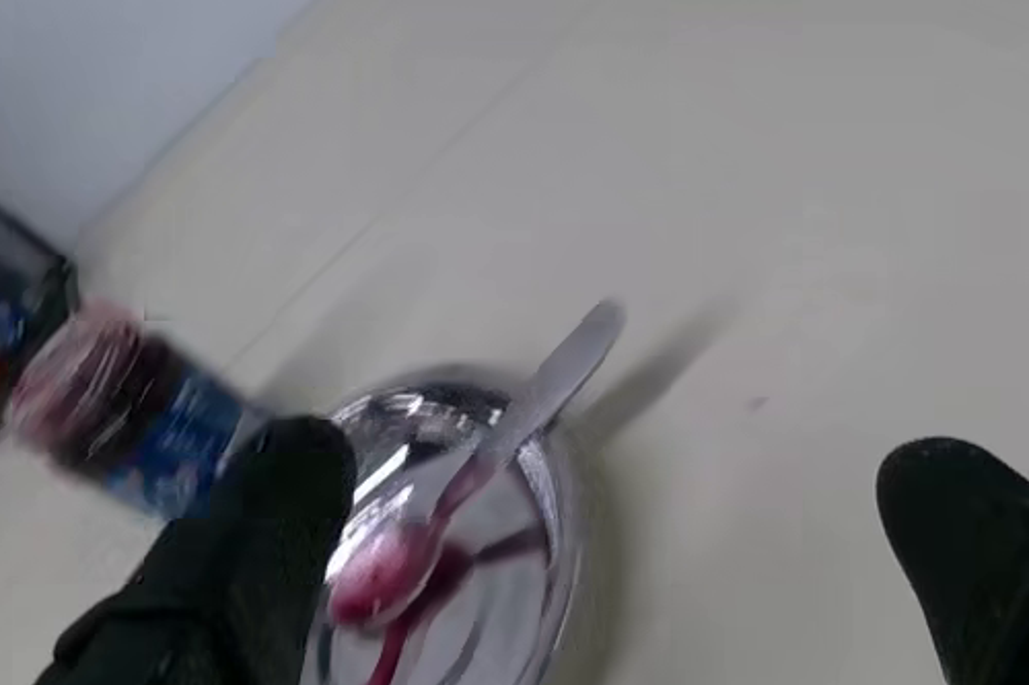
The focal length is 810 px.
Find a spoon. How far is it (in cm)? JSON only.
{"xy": [381, 579], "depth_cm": 21.7}
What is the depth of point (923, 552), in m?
0.092
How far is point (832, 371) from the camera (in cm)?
18.1
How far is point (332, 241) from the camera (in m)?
0.386
